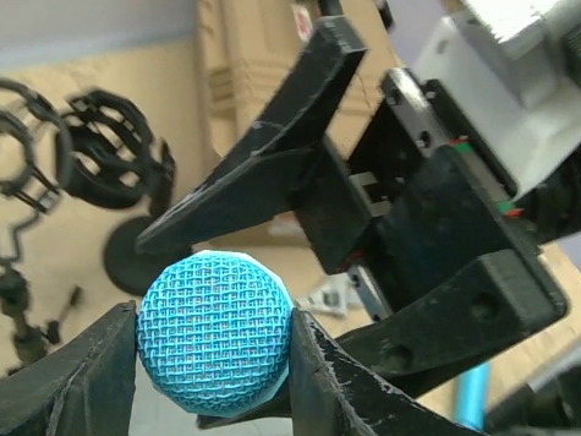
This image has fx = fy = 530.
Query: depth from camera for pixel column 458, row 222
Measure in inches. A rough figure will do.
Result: Along the camera's viewing axis, pixel column 458, row 222 is 7 inches out.
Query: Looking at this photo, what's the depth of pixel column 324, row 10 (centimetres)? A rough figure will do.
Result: Pixel column 324, row 10 appears at a camera distance of 58 centimetres.
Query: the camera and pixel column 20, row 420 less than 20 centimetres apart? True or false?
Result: true
